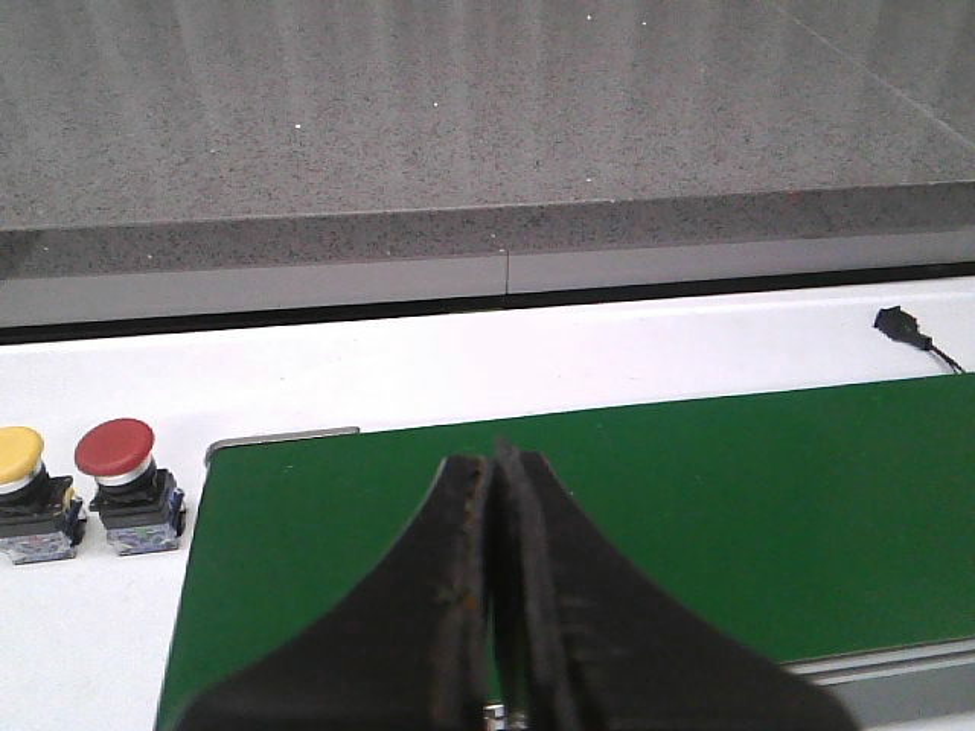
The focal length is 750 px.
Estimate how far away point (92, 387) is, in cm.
52.7
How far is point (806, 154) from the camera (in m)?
0.59
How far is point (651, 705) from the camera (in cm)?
5.5
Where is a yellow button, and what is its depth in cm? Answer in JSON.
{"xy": [22, 445], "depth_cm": 38.8}
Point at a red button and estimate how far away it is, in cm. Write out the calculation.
Location: (116, 445)
Edges: (76, 447), (151, 447)
Apparent size = 151 - 76 = 75 px
Physical size ~ 3.8 cm
Distance from the camera = focal length * physical size / apparent size = 750 * 3.8 / 75 = 38.0 cm
